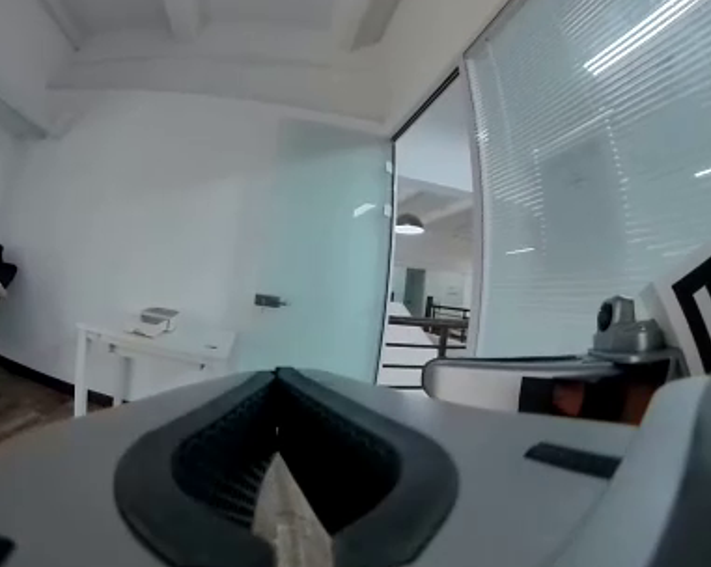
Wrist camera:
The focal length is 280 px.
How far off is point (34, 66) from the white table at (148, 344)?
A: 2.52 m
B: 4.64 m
A
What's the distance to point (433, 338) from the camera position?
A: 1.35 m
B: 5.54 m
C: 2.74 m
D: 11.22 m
C
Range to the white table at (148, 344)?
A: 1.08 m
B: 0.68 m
A
